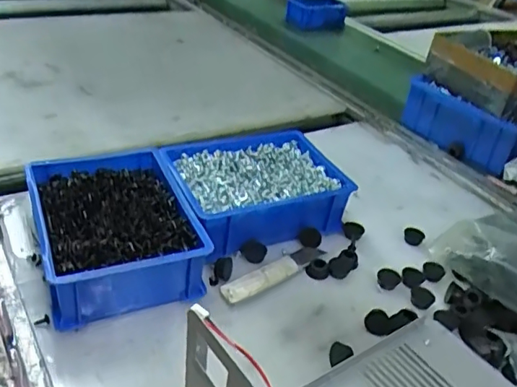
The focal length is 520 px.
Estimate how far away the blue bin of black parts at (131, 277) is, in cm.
53.9
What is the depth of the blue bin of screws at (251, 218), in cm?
62.8
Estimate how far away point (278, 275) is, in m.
0.549
